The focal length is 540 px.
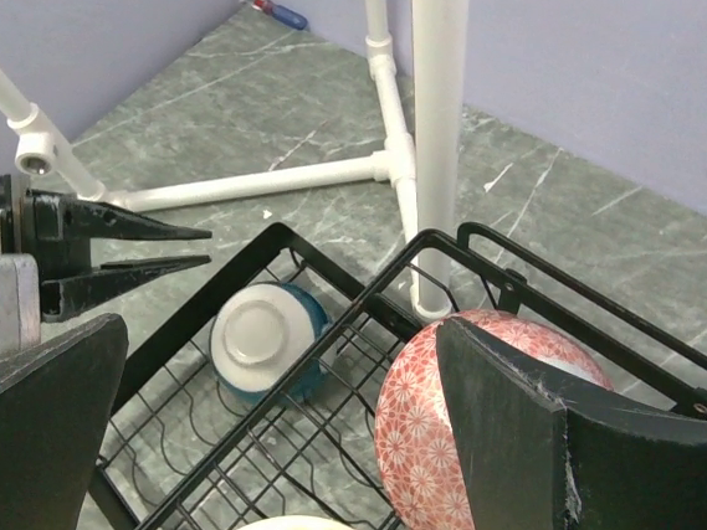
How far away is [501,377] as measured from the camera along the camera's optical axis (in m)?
0.104

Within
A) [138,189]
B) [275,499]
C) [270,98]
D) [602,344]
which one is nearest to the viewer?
[602,344]

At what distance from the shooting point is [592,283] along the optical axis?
0.547 meters

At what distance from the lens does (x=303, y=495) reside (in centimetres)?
46.9

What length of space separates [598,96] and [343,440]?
1.386 ft

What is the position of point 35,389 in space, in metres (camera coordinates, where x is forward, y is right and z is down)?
(0.094, -0.059, 0.023)

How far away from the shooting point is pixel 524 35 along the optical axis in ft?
1.868

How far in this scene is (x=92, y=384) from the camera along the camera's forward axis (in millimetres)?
121

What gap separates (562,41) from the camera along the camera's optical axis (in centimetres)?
54.8

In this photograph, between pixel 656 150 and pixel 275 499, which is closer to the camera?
pixel 275 499

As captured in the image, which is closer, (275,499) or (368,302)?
(368,302)

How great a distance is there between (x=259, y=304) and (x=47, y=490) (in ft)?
1.198

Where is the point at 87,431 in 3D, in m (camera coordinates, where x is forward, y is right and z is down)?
(0.118, -0.061, 0.038)

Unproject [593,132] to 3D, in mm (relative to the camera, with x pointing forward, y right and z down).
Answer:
(597, 254, -142)

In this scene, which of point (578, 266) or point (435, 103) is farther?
point (578, 266)

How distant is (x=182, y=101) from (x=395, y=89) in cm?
30.4

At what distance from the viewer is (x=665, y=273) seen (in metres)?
0.546

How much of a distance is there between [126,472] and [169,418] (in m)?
0.061

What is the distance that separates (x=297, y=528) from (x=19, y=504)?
0.156 m

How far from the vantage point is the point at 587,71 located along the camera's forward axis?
555mm

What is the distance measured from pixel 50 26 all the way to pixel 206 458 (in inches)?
25.25

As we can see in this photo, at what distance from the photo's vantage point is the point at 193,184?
2.061 feet

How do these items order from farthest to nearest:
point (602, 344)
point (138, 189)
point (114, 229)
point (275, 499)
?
1. point (138, 189)
2. point (275, 499)
3. point (114, 229)
4. point (602, 344)
